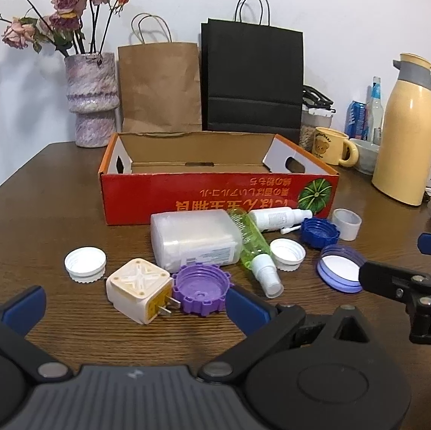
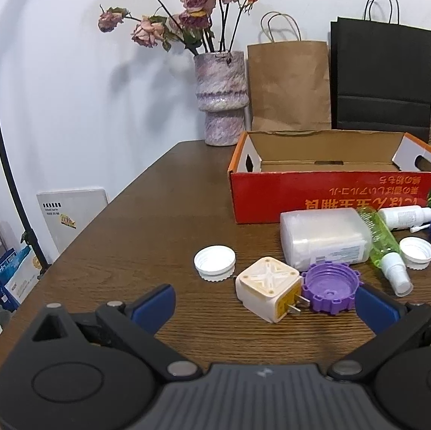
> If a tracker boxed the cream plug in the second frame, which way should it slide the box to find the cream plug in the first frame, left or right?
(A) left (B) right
A
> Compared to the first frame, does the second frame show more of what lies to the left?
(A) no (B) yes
B
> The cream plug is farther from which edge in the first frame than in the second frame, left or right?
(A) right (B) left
A
